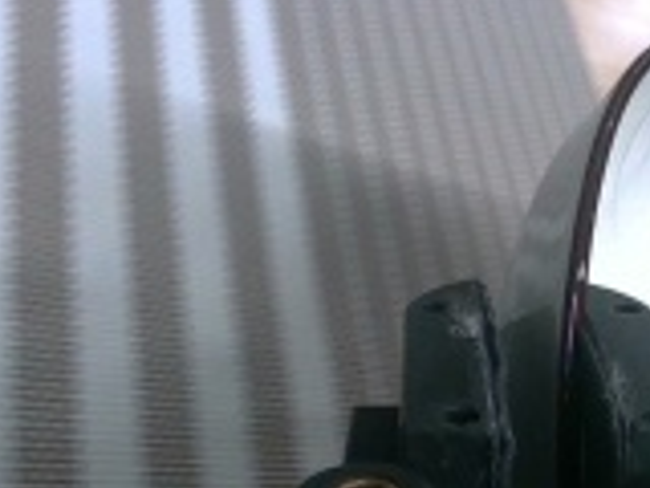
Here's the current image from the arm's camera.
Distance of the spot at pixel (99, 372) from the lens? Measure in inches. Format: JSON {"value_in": 6.7}
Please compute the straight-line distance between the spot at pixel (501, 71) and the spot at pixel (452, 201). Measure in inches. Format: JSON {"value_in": 3.1}
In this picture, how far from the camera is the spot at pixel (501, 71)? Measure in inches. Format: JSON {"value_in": 12.4}
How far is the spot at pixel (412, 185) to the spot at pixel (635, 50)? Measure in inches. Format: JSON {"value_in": 7.6}
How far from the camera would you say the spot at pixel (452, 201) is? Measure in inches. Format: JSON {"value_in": 10.2}
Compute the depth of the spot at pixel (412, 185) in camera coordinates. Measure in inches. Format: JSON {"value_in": 9.9}
